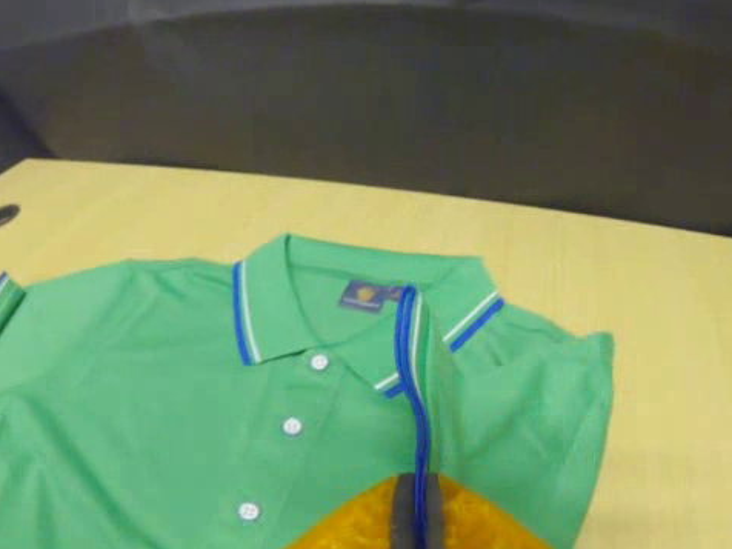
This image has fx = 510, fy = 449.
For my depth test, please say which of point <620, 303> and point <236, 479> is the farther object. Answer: Point <620, 303>
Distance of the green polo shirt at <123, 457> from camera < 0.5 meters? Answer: Yep
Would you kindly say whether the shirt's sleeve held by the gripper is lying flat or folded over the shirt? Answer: The sleeve is folded over the front of the shirt.
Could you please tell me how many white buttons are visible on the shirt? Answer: Three white buttons
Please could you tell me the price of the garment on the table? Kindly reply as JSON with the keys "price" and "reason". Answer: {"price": null, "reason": "The price can't be told from this photo."}
